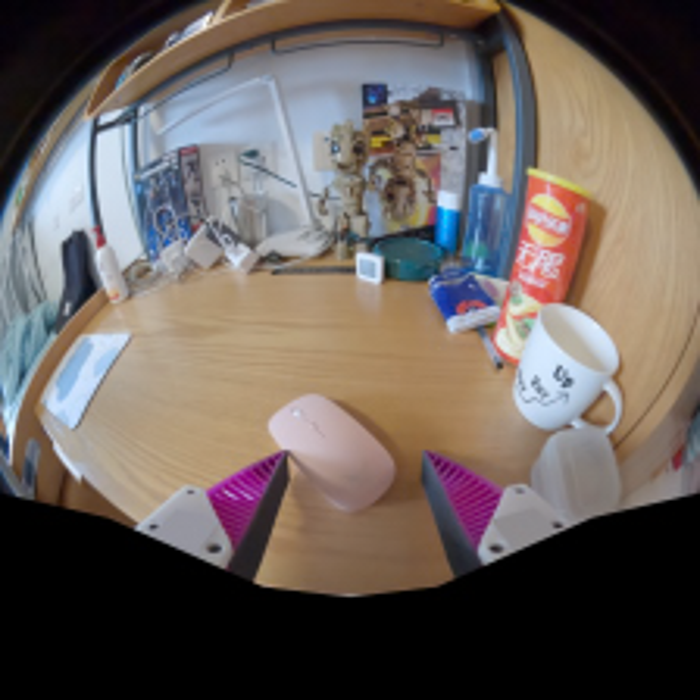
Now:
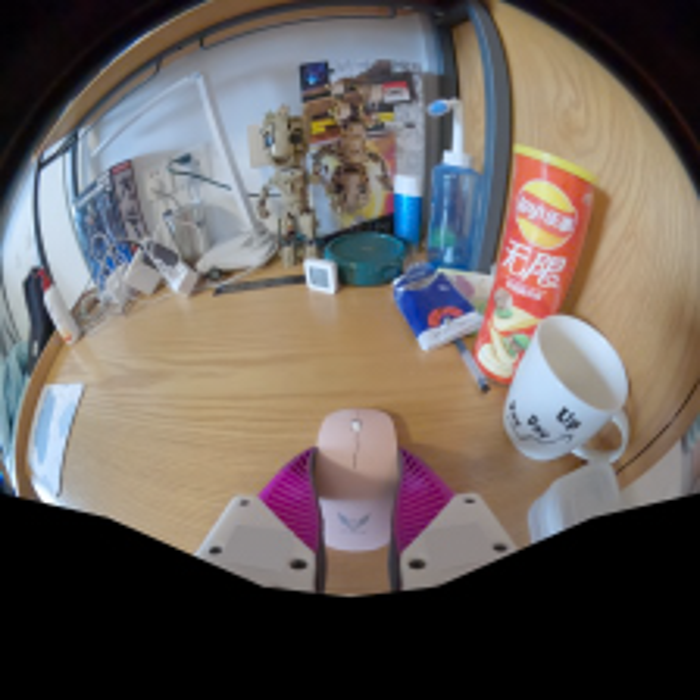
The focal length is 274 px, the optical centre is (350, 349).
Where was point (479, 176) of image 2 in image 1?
[508, 196]
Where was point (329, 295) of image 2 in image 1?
[375, 284]
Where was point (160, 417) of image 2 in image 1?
[214, 361]
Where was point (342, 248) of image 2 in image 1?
[388, 248]
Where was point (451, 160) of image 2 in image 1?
[486, 181]
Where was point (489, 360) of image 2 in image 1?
[504, 342]
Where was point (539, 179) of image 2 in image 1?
[544, 194]
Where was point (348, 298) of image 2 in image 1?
[391, 289]
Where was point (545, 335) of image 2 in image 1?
[547, 314]
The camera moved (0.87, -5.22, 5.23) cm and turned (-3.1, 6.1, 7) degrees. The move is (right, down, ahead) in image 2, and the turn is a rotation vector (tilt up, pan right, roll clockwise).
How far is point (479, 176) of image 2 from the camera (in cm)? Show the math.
Match in image 1: (508, 196)
Lens distortion: too large to triangulate
Depth by eye ≈ 27.3 cm
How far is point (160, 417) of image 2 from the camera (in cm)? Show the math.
Match in image 1: (214, 361)
Lens distortion: too large to triangulate
Depth by eye ≈ 23.3 cm
